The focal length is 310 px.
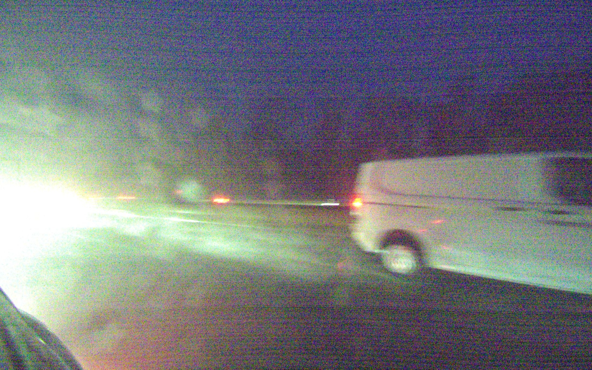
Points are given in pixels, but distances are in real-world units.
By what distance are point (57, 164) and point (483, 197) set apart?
5.53 m

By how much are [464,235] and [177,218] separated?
13726 millimetres

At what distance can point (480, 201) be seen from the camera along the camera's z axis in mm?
4312

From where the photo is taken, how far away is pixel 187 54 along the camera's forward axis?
1241 millimetres

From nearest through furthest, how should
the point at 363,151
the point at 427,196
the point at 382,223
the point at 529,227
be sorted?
the point at 529,227, the point at 427,196, the point at 382,223, the point at 363,151

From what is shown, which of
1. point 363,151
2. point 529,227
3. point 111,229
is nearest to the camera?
point 529,227

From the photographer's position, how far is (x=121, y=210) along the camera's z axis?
19.5m

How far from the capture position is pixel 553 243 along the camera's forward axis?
12.8ft

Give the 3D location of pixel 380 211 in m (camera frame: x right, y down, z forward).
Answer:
(1.48, 0.44, 5.10)

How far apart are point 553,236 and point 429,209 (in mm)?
1471

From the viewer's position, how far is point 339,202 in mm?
5623

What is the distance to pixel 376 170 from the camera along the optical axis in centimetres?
534

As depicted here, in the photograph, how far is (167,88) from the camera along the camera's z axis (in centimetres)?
158

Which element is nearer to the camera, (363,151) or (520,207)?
(520,207)

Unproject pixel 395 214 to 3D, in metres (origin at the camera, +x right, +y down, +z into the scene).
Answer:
(1.67, 0.47, 4.96)

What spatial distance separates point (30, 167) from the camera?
380 cm

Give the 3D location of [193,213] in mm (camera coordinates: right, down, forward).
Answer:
(-4708, 1390, 14766)

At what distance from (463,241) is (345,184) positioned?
82.6 inches

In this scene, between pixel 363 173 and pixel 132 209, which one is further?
pixel 132 209

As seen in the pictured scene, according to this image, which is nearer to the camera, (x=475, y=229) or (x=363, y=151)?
(x=475, y=229)

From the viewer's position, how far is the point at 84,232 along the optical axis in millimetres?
11821

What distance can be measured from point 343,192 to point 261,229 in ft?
20.8

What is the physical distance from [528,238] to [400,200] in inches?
65.8
